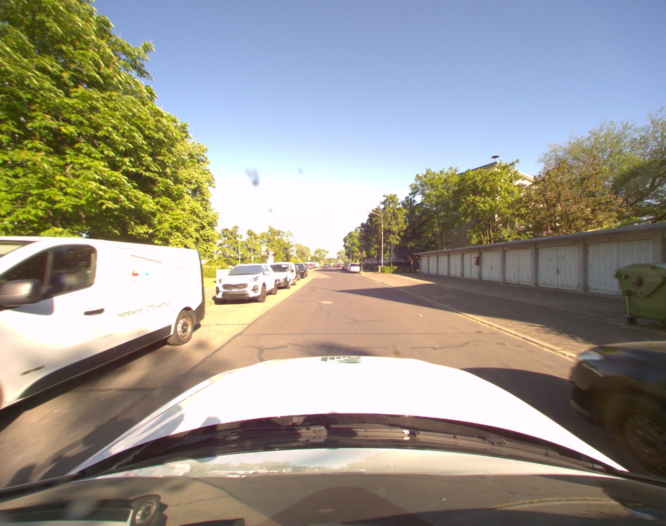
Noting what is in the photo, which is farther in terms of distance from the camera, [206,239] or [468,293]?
[206,239]

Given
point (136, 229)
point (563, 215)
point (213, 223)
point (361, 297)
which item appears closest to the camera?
point (136, 229)

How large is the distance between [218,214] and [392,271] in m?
23.8

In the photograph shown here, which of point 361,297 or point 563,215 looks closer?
point 361,297

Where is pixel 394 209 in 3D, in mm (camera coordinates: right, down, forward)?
(8460, -7679, 37160)

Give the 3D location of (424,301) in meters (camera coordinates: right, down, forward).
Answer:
(3.64, 1.65, 10.38)

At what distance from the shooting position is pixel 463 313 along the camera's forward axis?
25.6ft

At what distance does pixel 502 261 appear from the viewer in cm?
1778

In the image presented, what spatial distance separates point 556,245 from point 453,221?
75.3 ft

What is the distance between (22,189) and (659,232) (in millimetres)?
21191

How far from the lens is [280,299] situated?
1108 cm

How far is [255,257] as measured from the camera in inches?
2078

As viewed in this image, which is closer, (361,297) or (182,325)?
(182,325)

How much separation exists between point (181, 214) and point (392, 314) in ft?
29.5

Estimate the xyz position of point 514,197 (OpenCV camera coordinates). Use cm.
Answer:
(2088, -751, 2942)

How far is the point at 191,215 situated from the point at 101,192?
4233 millimetres

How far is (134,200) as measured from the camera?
27.9 feet

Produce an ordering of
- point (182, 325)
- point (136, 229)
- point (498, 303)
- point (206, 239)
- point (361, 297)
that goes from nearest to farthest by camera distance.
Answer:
1. point (182, 325)
2. point (136, 229)
3. point (498, 303)
4. point (361, 297)
5. point (206, 239)

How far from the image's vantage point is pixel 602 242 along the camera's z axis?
1128 cm

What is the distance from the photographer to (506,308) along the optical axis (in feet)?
27.1

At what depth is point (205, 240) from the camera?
25.2 meters

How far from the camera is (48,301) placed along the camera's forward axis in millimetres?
2606

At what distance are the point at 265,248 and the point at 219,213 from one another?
97.7ft
